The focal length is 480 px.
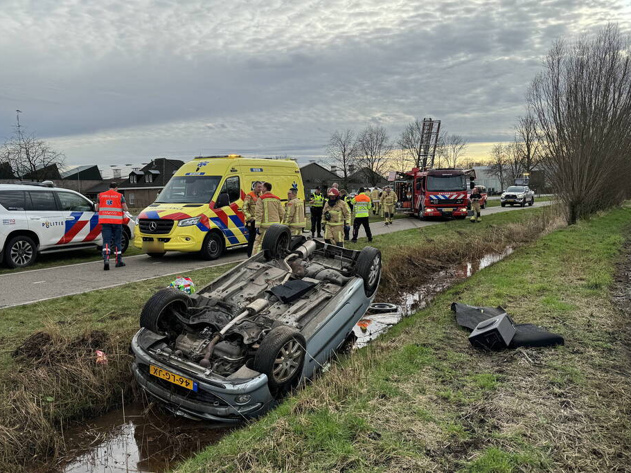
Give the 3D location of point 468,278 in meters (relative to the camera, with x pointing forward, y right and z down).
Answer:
(10.00, 3.13, 0.85)

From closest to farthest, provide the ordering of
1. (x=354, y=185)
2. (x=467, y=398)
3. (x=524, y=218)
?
(x=467, y=398), (x=524, y=218), (x=354, y=185)

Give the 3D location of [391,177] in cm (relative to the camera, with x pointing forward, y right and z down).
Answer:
(2690, 421, -326)

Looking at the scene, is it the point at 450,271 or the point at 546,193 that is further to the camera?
the point at 546,193

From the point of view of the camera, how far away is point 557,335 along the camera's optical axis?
5201 millimetres

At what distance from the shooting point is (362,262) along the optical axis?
6.00 metres

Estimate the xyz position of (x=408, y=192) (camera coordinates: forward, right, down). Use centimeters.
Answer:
(2455, 467, -224)

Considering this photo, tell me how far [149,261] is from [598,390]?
362 inches

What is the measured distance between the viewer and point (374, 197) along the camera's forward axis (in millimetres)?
26012

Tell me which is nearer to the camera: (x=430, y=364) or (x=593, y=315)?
(x=430, y=364)

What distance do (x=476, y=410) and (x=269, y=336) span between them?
172 cm

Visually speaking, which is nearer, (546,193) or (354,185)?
(546,193)

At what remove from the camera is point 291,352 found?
421 centimetres

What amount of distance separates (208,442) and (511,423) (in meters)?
2.48

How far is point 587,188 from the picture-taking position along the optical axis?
60.9 feet

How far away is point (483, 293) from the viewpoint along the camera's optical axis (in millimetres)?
7685

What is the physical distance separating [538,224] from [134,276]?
14.6 m

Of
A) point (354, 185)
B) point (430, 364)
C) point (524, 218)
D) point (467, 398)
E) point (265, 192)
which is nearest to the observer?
point (467, 398)

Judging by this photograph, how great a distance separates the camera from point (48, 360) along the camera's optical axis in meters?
4.90

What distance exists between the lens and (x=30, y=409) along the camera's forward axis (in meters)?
4.21

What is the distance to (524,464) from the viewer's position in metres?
3.00

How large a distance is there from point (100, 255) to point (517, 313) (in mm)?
9720

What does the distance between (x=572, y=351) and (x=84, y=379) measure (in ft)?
16.2
